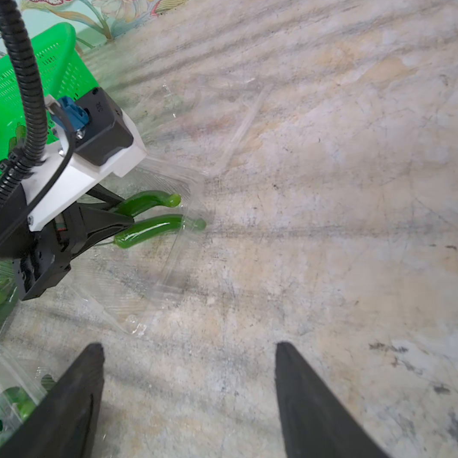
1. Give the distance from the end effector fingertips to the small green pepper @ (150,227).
191 mm
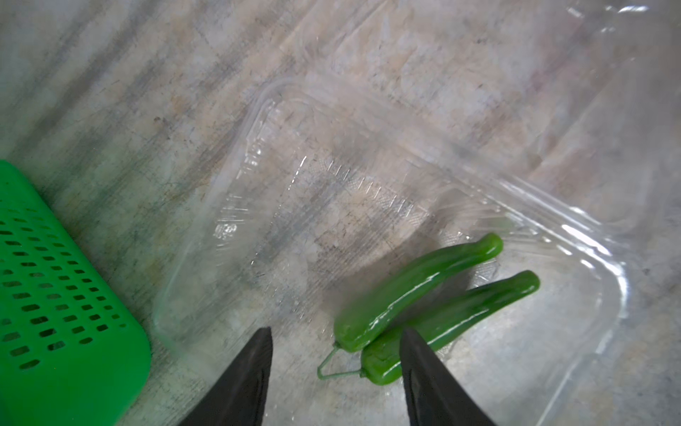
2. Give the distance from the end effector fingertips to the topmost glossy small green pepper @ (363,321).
41 mm
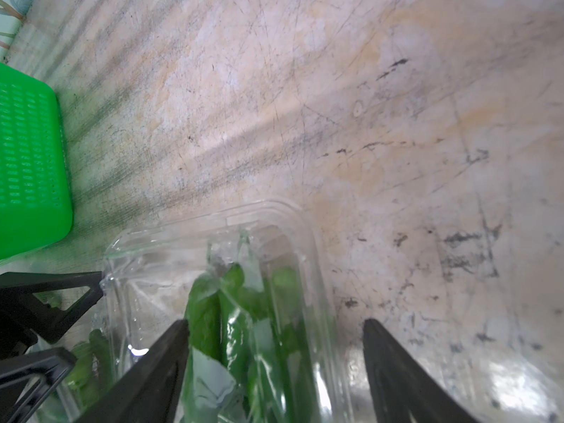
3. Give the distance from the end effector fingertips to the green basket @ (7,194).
327 mm
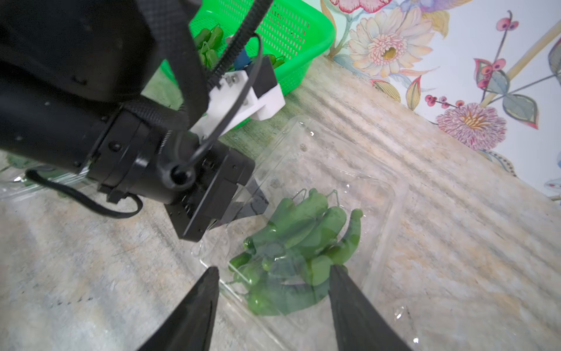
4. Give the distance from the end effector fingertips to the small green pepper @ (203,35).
439 mm
